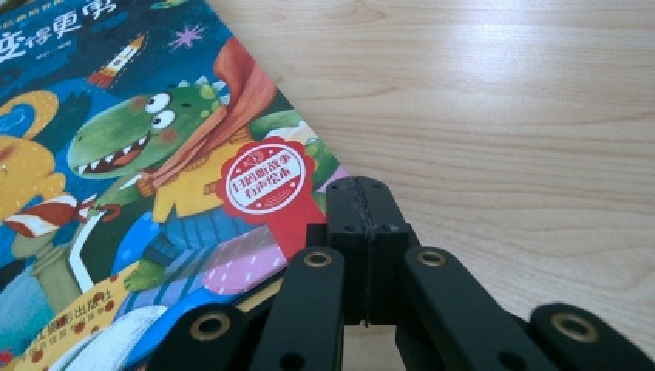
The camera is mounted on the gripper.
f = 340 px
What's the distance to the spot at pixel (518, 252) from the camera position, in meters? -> 0.121 m
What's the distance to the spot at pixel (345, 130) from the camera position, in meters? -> 0.167 m
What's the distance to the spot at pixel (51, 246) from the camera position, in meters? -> 0.112 m
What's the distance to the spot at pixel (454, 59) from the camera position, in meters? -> 0.177 m
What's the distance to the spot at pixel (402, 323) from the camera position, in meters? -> 0.074 m
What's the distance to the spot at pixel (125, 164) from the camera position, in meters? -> 0.145 m
